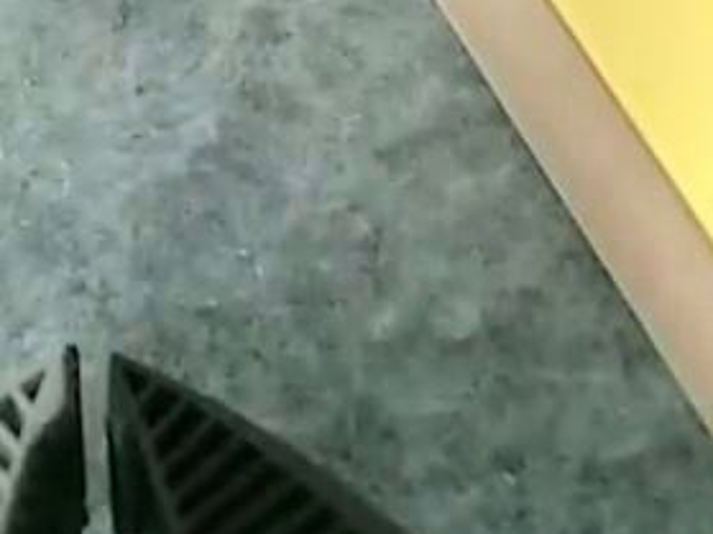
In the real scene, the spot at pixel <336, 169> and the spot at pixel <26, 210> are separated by 42 mm, point to point.
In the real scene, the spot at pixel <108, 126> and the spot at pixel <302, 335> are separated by 39 mm, point to point.
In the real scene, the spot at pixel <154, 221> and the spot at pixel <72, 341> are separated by 19 mm, point to point.
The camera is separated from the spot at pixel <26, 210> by 150 mm.
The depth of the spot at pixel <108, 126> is 152 mm.
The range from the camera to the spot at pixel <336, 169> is 153 mm.
